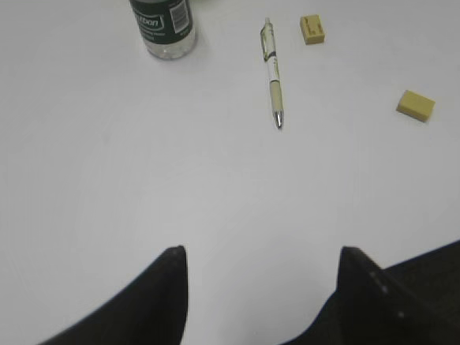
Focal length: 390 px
If a visual-servo error is the bottle seen at [163, 16]'s pixel position minus the pen seen at [267, 32]'s, does the x part of that error point right or left? Return JSON.
Answer:
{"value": "left"}
Suppose the bottle seen at [163, 16] is dragged straight away from the pen seen at [267, 32]. Which way does it move in the camera's view, left or right? Return JSON.
Answer:
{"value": "left"}
